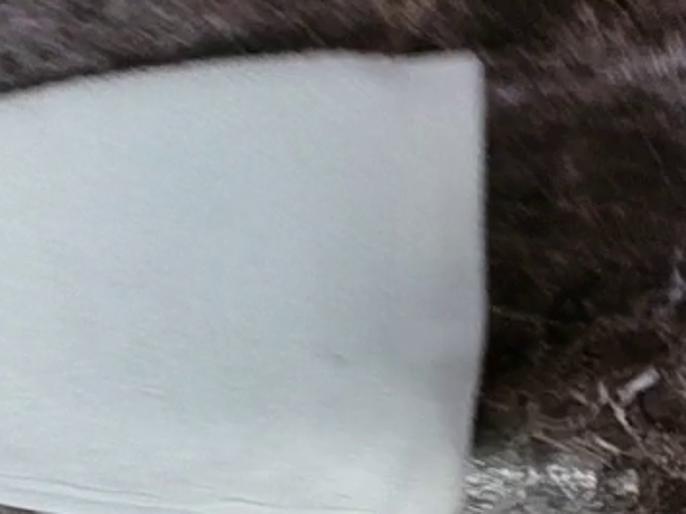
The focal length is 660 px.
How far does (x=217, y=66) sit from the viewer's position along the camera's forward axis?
153 millimetres

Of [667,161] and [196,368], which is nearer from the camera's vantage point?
[667,161]

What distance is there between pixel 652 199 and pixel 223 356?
4.24 inches

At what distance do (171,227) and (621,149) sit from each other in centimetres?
10.7

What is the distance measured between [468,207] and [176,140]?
71 mm

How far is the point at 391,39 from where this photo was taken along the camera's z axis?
0.145 m

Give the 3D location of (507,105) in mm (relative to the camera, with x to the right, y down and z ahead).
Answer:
(37, -34, 142)

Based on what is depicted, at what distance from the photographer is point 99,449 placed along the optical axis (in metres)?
0.169

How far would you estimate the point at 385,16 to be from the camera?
0.145m

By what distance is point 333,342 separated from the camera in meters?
0.154

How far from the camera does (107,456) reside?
16.9cm

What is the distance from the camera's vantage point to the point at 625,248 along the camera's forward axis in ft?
0.459

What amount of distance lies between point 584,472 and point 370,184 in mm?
85

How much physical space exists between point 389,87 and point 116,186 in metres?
0.072

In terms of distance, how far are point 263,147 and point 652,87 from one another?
9.1cm

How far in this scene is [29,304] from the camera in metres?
0.169

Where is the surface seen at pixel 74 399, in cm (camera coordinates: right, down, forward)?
(-7.4, 3.9, 16.9)

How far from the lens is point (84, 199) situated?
163 millimetres

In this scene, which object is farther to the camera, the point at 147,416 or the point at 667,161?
the point at 147,416

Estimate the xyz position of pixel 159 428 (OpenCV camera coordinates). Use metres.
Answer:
(-0.048, 0.045, 0.164)
